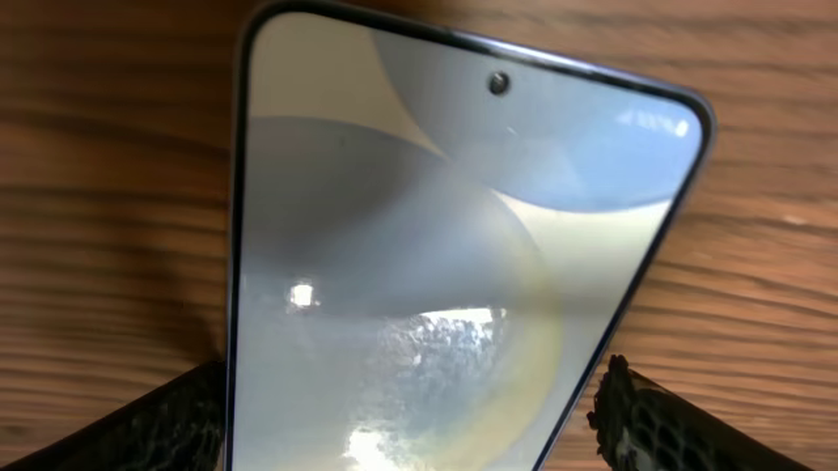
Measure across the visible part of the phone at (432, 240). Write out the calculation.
True size ≈ 8.4 cm
Opposite edges: (232, 234), (657, 248)
Apparent size = √((657 − 232)² + (248 − 234)²) = 425 px
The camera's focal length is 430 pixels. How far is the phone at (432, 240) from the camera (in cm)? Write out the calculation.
Depth = focal length × true size / apparent size = 430 × 8.4 / 425 = 8.5 cm
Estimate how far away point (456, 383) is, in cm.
9.5
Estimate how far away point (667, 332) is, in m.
0.099
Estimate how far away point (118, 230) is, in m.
0.079
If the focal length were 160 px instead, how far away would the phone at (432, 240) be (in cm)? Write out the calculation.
Depth = focal length × true size / apparent size = 160 × 8.4 / 425 = 3.2 cm
